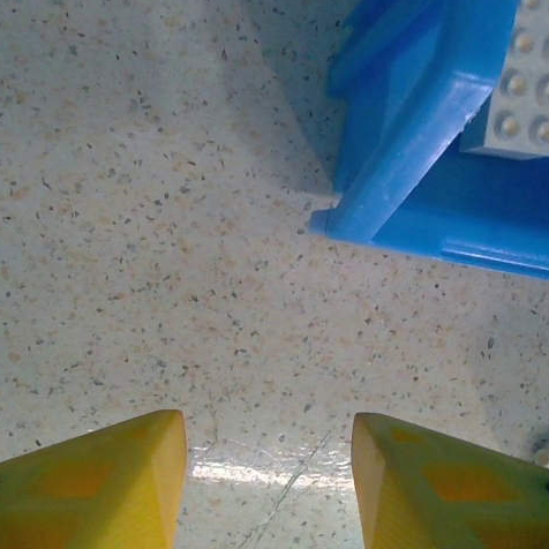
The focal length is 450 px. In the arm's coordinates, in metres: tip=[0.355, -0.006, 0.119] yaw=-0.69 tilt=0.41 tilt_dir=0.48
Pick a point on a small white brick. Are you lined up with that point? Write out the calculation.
Small white brick: pixel (513, 127)
Spot straight below the gripper: (228, 326)
Gap right in the picture ≈ 0.113 m
Gap up in the picture ≈ 0.083 m
Picture right, in the arm's axes = (cos(yaw), sin(yaw)) = (cos(-0.69), sin(-0.69)) = (0.771, -0.637)
Picture up, in the arm's axes = (-sin(yaw), cos(yaw)) = (0.637, 0.771)
Move = gap right × picture right + gap up × picture up = 0.113 × (0.771, -0.637) + 0.083 × (0.637, 0.771) = (0.140, -0.008) m
New position = tip + move = (0.355, -0.006) + (0.140, -0.008) = (0.495, -0.014) m
Length of the move = √(0.140² + (-0.008)²) = 0.140 m
Lined up (within 0.02 m)? 0.140 ≥ 0.02, so no
